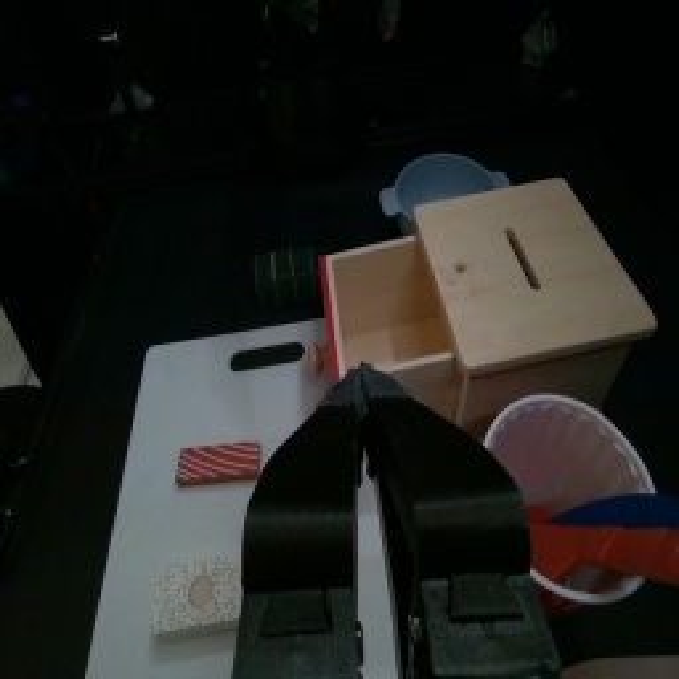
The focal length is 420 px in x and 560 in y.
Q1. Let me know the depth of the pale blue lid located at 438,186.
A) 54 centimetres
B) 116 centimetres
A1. A)

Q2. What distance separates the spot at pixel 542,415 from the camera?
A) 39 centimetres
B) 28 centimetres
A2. B)

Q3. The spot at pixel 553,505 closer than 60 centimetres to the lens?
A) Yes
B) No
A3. A)

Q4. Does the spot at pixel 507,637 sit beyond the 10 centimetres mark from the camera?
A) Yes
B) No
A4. B)

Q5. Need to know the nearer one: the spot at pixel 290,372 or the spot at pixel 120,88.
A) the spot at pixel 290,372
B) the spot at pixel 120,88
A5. A)

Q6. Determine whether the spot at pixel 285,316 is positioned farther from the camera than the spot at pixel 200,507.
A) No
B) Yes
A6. B)

